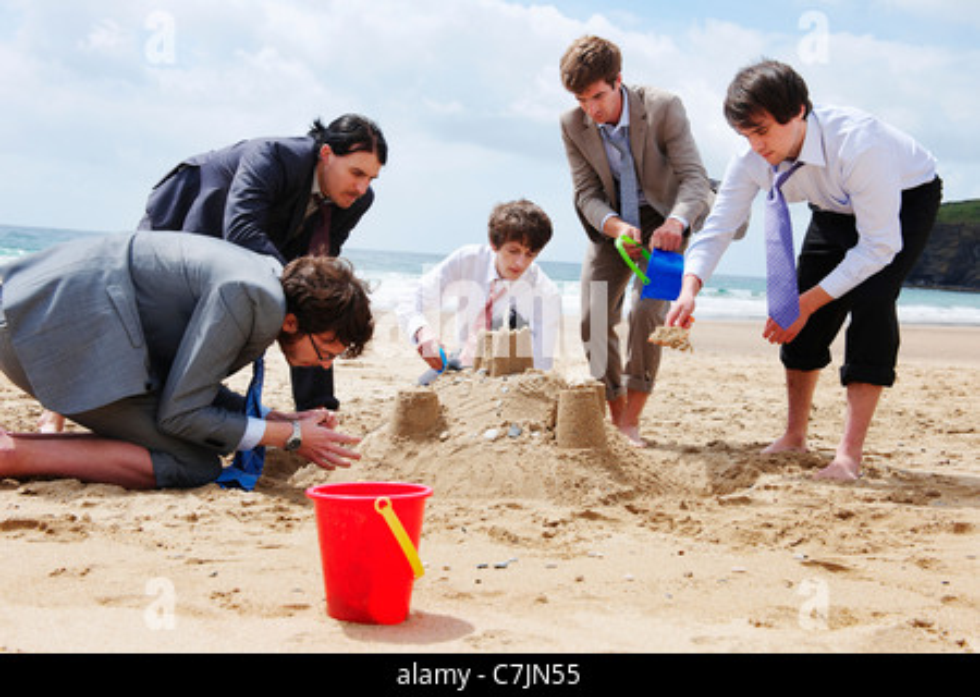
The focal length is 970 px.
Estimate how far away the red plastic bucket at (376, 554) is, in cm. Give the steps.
Edge pixels: (369, 482), (369, 624)
Real size ≈ 31.6 cm
Apparent size = 624 − 482 = 142 px
Distance from the camera = focal length × real size / apparent size = 970 × 31.6 / 142 = 215.9 cm
